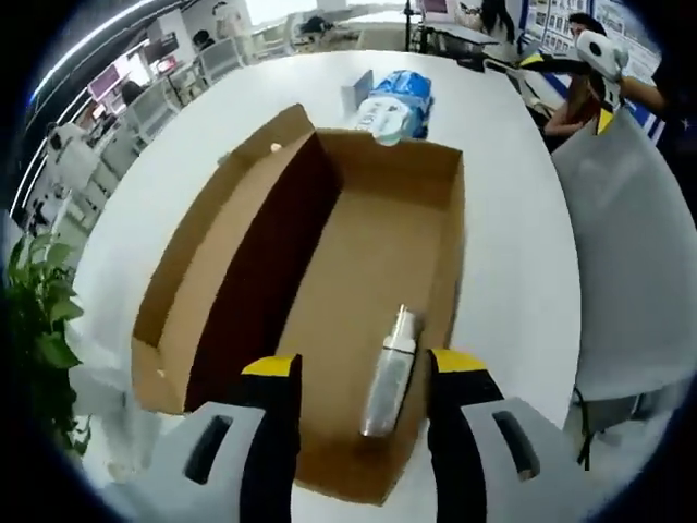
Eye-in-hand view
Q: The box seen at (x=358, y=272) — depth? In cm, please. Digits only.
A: 23.4
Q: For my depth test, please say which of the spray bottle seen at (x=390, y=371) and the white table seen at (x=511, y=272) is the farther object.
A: white table
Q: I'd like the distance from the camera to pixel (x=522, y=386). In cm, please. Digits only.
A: 16.6
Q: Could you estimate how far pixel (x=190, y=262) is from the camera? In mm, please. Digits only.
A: 238
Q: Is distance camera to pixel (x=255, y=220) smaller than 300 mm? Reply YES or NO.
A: YES
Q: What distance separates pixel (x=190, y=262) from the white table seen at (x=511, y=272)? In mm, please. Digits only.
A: 391
